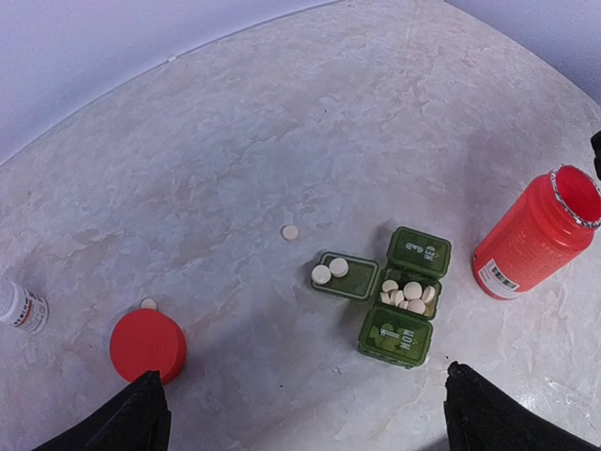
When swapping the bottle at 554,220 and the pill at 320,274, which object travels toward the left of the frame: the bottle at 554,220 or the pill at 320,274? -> The bottle.
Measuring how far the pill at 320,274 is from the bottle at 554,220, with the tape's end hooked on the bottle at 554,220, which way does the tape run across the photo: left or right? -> Left.
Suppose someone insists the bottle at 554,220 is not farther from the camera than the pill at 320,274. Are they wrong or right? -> Right.
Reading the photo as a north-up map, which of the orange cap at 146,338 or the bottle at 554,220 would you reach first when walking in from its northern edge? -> The bottle.
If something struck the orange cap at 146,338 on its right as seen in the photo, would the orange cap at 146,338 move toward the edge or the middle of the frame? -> The edge.
